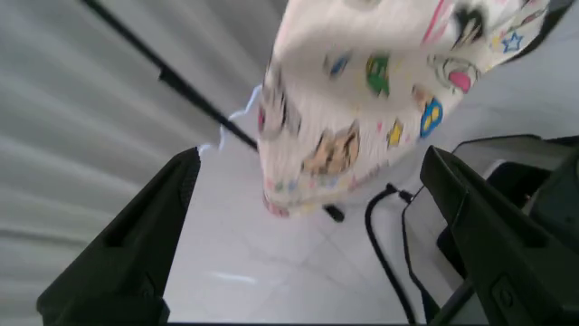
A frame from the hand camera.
How far into the scene is the spot at (x=118, y=188), counting from the camera? Report lengths in feet. Roughly is fine. Tell me briefly.
The spot at (x=118, y=188) lies at roughly 4 feet from the camera.

Compute the depth of the spot at (x=210, y=212) in camera coordinates. Report lengths in feet. Roughly is fine. Tell me briefly.
The spot at (x=210, y=212) appears at a camera distance of 4 feet.

The spot at (x=208, y=43) — depth? Report lengths in feet. Roughly is fine. Tell me briefly.
From where the picture was taken, the spot at (x=208, y=43) is about 4 feet away.

What distance is the spot at (x=485, y=91) from the camera at? Report lengths in feet. Roughly is fine. Tell me briefly.
The spot at (x=485, y=91) appears at a camera distance of 3 feet.

